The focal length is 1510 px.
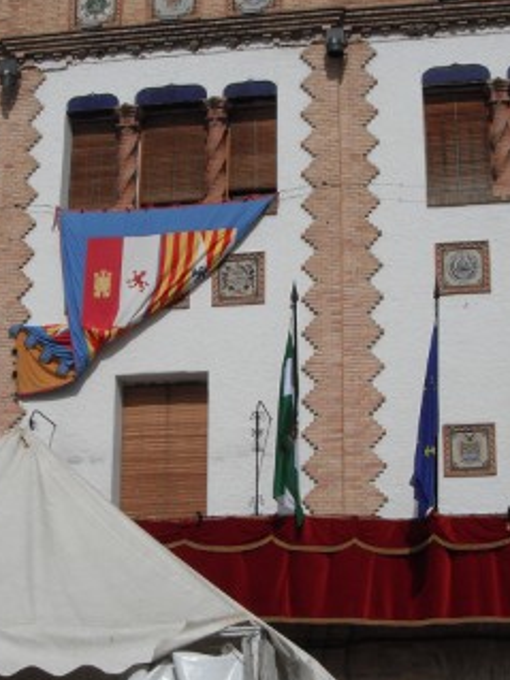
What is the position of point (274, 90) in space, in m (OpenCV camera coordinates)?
(0.26, -3.37, 20.37)

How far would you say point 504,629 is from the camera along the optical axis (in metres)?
17.3

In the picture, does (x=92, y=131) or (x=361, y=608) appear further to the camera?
(x=92, y=131)

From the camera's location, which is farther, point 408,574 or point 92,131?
point 92,131

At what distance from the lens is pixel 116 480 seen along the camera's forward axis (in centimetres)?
1907

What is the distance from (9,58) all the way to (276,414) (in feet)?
21.4

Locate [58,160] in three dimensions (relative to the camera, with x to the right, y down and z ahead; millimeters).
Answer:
(-2682, -2450, 20532)

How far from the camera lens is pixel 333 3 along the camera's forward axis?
20.5m

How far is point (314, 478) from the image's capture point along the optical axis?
18429mm

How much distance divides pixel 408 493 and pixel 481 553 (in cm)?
144

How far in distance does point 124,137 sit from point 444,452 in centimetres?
616

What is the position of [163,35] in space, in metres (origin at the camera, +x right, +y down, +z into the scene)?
(-1.27, -4.21, 20.77)

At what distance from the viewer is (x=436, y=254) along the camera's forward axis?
19.2 metres

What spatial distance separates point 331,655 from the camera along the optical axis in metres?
17.7

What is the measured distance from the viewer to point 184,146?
2054 cm

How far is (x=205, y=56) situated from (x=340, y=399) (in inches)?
209

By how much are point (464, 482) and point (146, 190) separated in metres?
5.88

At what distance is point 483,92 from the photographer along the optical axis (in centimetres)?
2002

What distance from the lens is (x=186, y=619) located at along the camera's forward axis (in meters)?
9.15

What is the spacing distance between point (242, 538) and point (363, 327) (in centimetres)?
323
